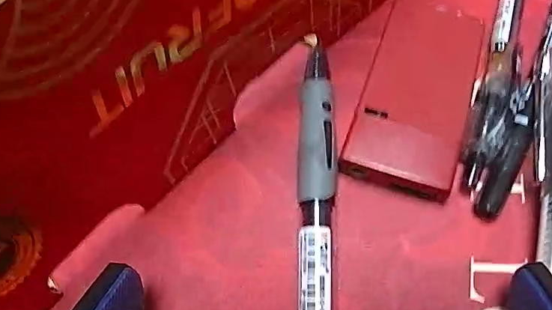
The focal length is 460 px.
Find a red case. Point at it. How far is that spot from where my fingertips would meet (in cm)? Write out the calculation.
Where the fingertips would meet: at (323, 260), depth ≈ 13.1 cm
Red case: at (409, 120), depth ≈ 13.5 cm
Forward = object depth − fingertip depth = 13.5 − 13.1 = 0.4 cm
Right of the fingertips ≈ 2.5 cm
Down from the fingertips ≈ -4.1 cm
Distance = √(forward² + right² + down²) = √(0.4² + 2.5² + (-4.1)²) = 4.8 cm
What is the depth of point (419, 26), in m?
0.152
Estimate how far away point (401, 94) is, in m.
0.139
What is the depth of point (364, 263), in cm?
12.5
